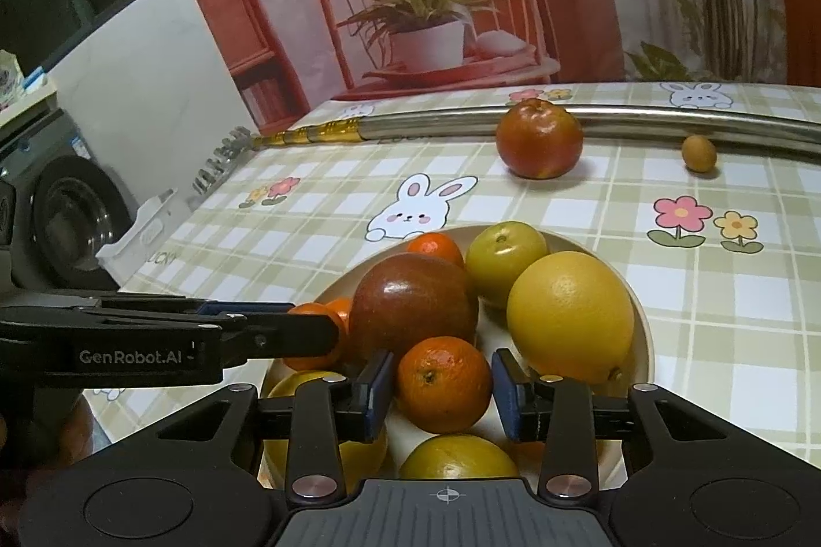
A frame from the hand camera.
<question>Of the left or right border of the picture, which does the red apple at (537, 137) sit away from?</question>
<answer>Left</answer>
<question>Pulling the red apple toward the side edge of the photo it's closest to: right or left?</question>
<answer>Right</answer>
